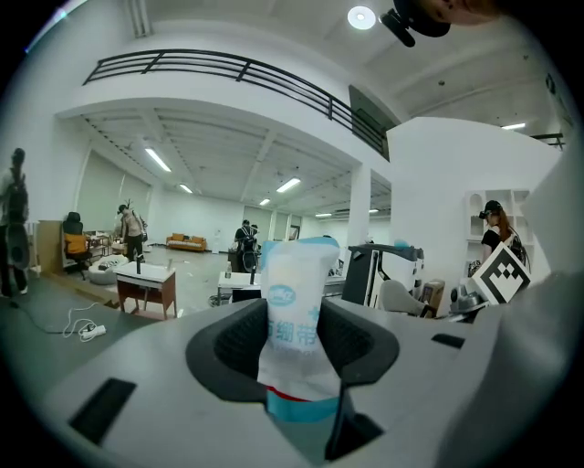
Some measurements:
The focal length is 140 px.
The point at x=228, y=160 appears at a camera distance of 3.06 m.
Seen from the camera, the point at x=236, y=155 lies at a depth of 2.82 m.
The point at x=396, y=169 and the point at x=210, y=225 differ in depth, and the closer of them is the point at x=396, y=169.
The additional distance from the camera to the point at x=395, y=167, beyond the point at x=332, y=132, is 0.67 m.
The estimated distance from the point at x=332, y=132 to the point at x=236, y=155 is 2.14 m.
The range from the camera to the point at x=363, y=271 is 1.42 m.
